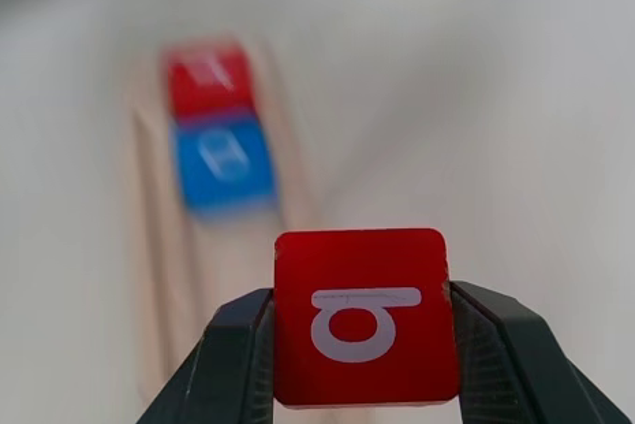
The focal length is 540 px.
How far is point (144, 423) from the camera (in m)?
0.064
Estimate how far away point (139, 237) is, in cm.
20.3
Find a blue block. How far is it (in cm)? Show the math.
Pixel: (223, 153)
Opposite edges: (179, 172), (269, 157)
Span in the image = sqrt((269 - 179)**2 + (172 - 157)**2) = 91 px
Actual span ~ 3.5 cm
Depth = focal length * actual span / span in the image = 540 * 3.5 / 91 = 20.8 cm
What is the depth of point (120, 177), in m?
0.213
